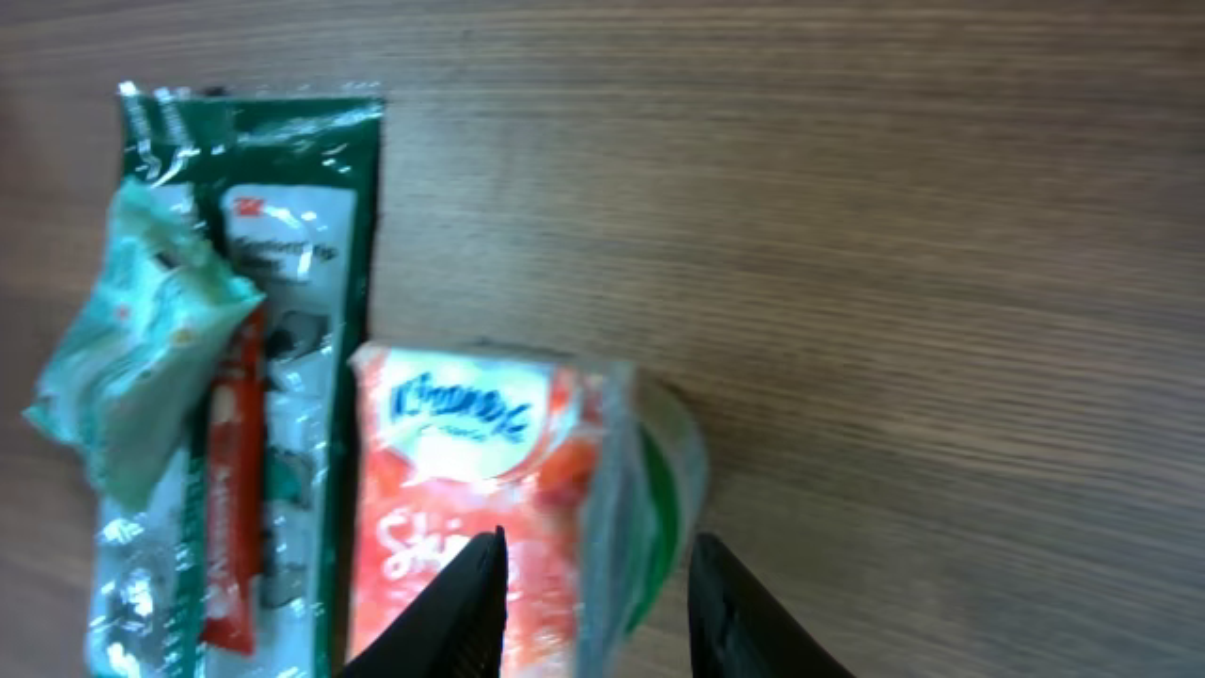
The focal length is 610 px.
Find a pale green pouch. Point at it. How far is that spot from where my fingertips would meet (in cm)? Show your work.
Where the fingertips would meet: at (595, 562), depth ≈ 9.5 cm
Pale green pouch: at (123, 383), depth ≈ 22.3 cm
Ahead = object depth − fingertip depth = 22.3 − 9.5 = 12.8 cm
Right of the fingertips ≈ -17.4 cm
Down from the fingertips ≈ -1.8 cm
Distance = √(ahead² + right² + down²) = √(12.8² + (-17.4)² + (-1.8)²) = 21.7 cm
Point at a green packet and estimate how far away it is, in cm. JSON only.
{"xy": [257, 162], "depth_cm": 26.3}
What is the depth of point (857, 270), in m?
0.200
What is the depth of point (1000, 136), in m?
0.186
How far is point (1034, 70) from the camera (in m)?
0.183
